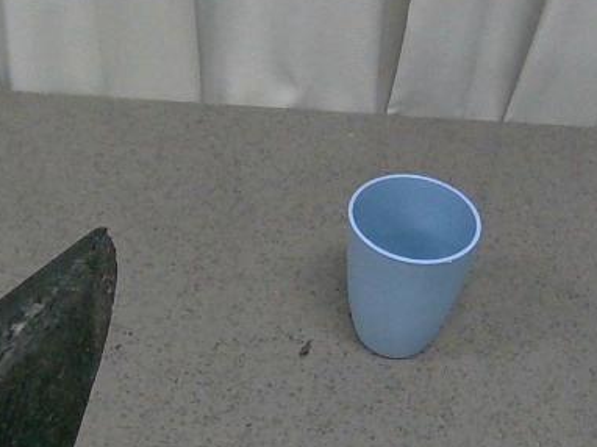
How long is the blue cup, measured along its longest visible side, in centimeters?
11
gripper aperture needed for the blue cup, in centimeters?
7
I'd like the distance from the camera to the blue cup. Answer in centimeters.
34
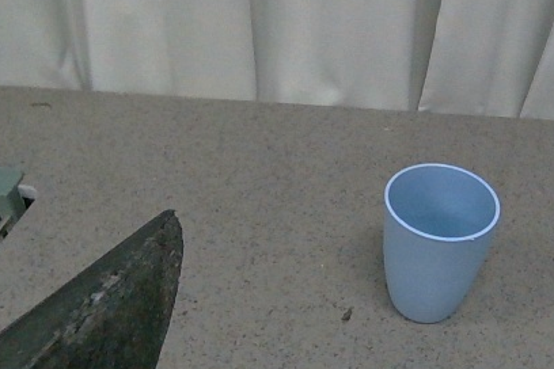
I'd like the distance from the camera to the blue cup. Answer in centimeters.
34
